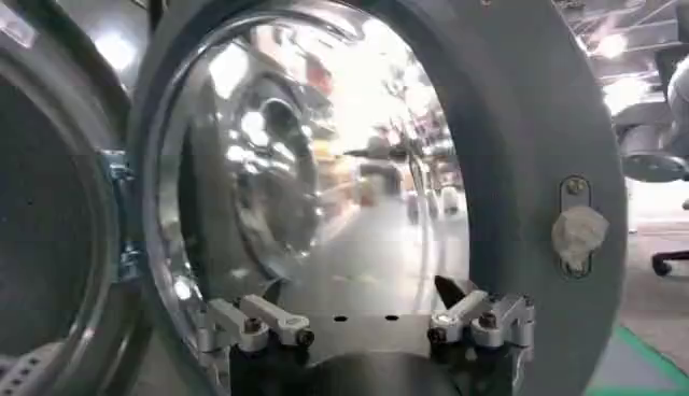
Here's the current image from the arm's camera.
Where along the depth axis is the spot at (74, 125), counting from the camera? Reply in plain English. Looking through the camera, the spot at (74, 125) is about 423 mm away.
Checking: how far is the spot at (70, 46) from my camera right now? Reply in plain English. From the viewpoint of this photo, the spot at (70, 46) is 409 mm away.
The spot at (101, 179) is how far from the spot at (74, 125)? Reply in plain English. A string stretched from the spot at (74, 125) to the spot at (101, 179) would measure 69 mm.
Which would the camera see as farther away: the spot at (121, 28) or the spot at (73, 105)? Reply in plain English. Of the spot at (121, 28) and the spot at (73, 105), the one with the larger depth is the spot at (121, 28).
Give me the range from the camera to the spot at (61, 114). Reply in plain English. From where the picture was taken, the spot at (61, 114) is about 412 mm away.
